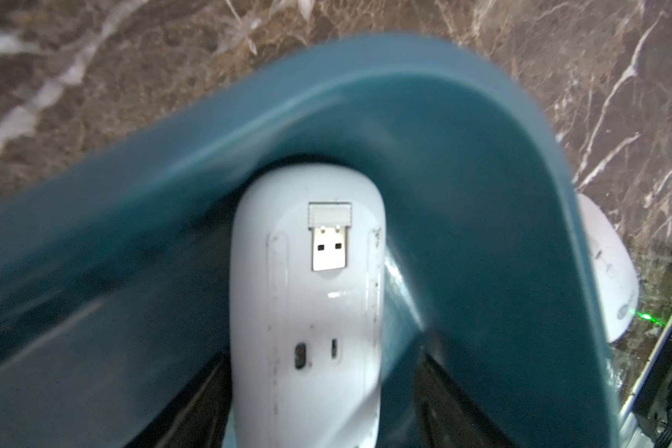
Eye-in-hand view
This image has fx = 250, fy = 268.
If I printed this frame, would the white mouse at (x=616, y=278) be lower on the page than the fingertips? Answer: no
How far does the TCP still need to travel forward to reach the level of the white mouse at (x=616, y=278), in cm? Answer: 5.2
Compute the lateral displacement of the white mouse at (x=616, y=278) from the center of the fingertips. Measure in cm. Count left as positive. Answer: -16.7
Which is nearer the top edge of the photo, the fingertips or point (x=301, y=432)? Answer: the fingertips
